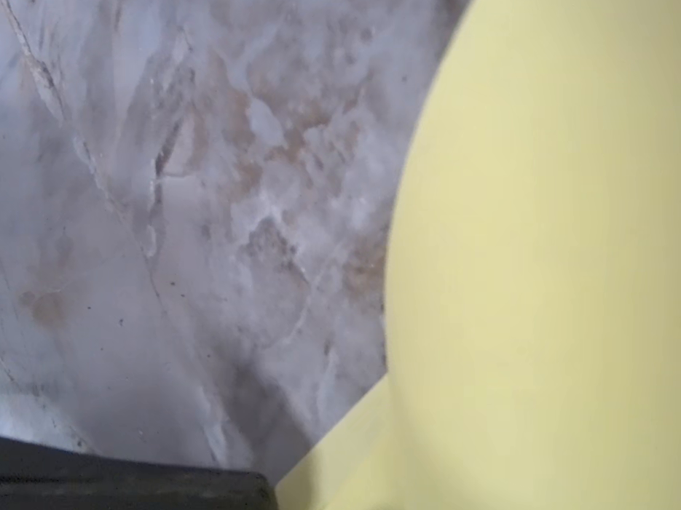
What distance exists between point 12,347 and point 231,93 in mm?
171

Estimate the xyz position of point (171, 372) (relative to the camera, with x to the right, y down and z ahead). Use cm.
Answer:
(-4.7, 3.1, 13.6)

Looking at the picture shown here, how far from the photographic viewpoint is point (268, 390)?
11.1 centimetres

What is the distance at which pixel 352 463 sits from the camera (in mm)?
94

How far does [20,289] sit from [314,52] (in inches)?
6.86

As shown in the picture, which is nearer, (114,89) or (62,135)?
(114,89)

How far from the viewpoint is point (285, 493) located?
0.353 feet

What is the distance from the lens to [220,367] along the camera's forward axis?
0.122 metres

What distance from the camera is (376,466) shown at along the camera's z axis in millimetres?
90

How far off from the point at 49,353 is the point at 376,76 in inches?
6.66

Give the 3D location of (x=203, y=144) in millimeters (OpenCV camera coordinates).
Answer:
(-33, -24, 123)

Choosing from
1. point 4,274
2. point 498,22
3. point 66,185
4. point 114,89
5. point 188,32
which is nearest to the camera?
point 498,22

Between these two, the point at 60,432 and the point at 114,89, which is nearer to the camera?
the point at 114,89

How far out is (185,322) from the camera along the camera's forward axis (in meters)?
0.130

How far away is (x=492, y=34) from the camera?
0.075 m

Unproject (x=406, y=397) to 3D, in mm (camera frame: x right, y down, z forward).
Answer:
(12, 24, 85)

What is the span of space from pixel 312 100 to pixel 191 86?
4.1 centimetres

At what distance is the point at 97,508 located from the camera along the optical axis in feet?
0.268

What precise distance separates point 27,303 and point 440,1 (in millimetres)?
195

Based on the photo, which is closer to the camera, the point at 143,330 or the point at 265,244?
the point at 265,244

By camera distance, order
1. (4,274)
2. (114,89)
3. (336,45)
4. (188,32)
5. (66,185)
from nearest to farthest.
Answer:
(336,45)
(188,32)
(114,89)
(66,185)
(4,274)

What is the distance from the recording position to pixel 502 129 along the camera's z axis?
0.243 ft

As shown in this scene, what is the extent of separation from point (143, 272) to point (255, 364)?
0.052 metres
